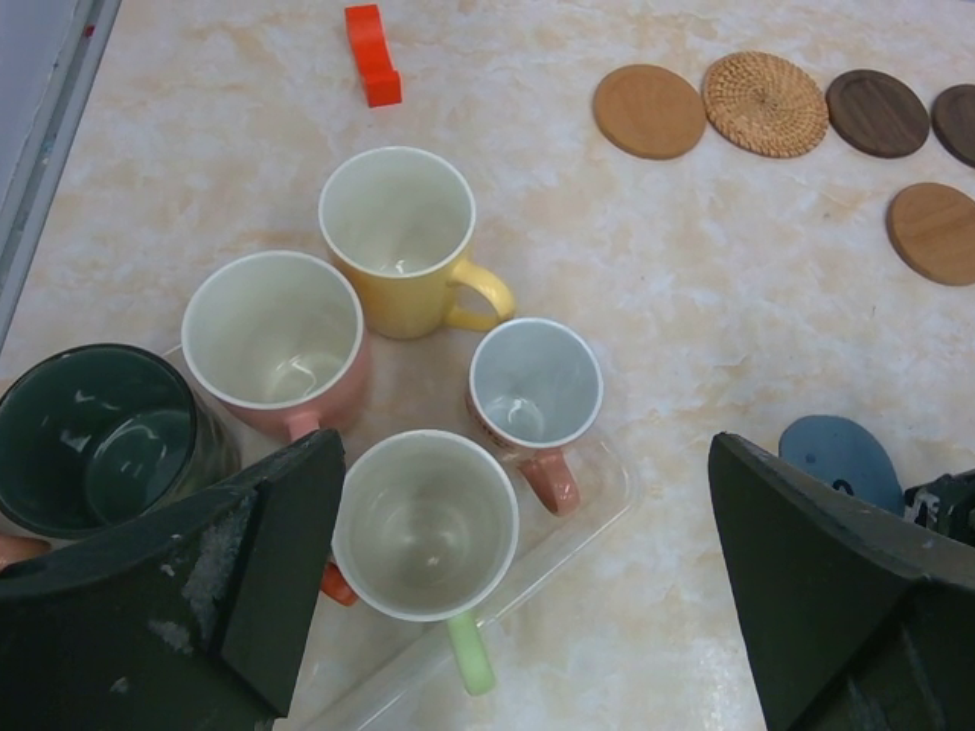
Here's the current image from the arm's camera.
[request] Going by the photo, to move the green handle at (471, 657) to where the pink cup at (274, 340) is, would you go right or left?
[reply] left
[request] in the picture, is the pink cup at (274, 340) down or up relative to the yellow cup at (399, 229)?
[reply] down
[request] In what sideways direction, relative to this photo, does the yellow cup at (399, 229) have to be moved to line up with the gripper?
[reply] right
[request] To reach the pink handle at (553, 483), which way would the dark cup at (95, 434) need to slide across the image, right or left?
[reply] right
